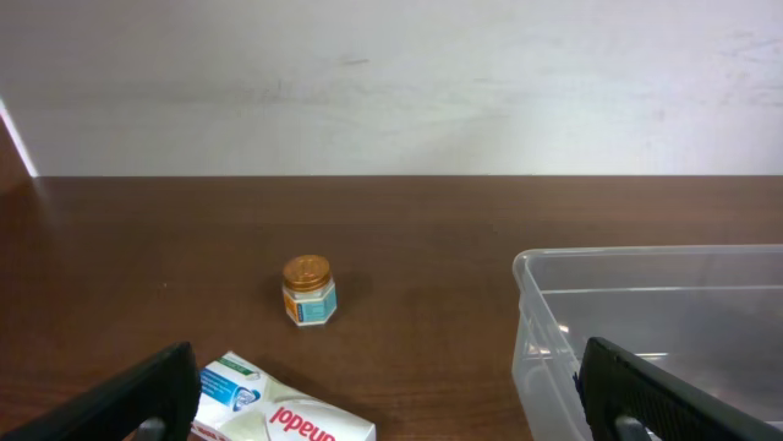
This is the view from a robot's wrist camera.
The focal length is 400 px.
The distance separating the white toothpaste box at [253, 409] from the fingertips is 18 cm.
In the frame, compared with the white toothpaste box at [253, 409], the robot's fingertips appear higher.
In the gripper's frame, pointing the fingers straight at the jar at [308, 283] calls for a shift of 7 cm to the left and 12 cm down.
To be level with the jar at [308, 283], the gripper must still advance 20 cm.
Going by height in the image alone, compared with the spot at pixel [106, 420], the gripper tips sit higher.
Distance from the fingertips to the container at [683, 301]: 29 cm.
